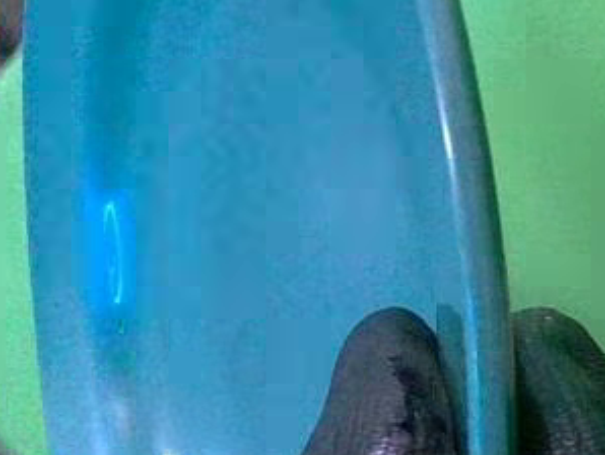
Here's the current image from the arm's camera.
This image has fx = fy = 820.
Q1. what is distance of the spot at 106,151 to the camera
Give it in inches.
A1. 8.5 in.

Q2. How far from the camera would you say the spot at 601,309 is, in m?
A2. 0.418 m.

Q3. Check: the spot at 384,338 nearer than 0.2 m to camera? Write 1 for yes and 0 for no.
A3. 1

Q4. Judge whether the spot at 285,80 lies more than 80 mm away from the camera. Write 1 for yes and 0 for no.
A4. 1

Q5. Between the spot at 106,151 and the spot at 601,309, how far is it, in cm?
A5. 29.5 cm.

